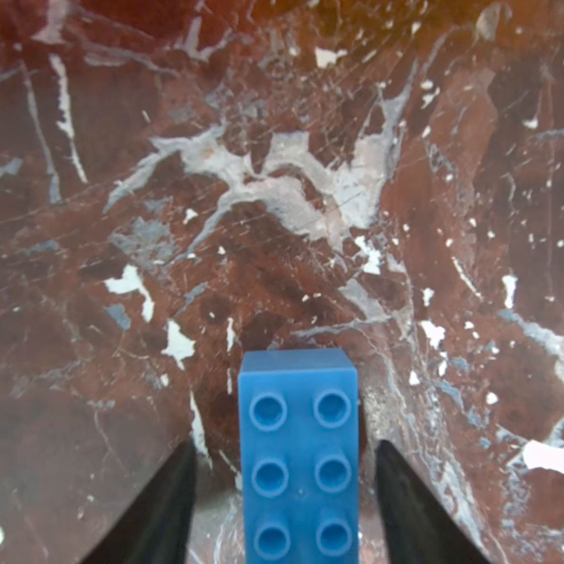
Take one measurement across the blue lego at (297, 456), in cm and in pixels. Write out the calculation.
Real span ~ 3.1 cm
Edges: (241, 458), (358, 455)
Span in the image = sqrt((358 - 241)**2 + (458 - 455)**2) = 117 px
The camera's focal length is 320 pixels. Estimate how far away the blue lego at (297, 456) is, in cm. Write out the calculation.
Distance = focal length * real span / span in the image = 320 * 3.1 / 117 = 8.5 cm
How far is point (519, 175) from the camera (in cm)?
10.1
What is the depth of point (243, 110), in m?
0.096
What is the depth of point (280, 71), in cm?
9.6
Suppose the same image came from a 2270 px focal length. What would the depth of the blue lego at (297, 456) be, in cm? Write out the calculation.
Distance = focal length * real span / span in the image = 2270 * 3.1 / 117 = 60.1 cm
